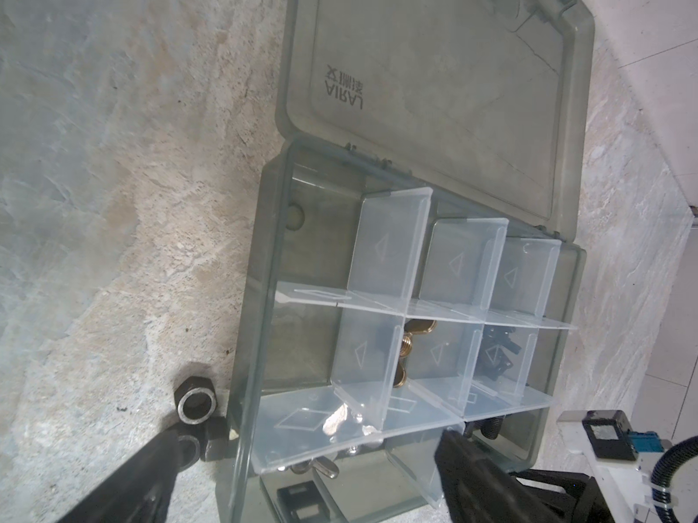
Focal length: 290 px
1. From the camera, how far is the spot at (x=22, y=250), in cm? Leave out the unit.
10.7
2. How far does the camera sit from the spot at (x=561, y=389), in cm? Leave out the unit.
44.2
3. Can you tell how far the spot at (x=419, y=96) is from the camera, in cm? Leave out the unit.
22.8
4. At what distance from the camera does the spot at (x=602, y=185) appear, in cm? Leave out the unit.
42.1
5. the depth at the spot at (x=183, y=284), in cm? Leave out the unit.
14.5
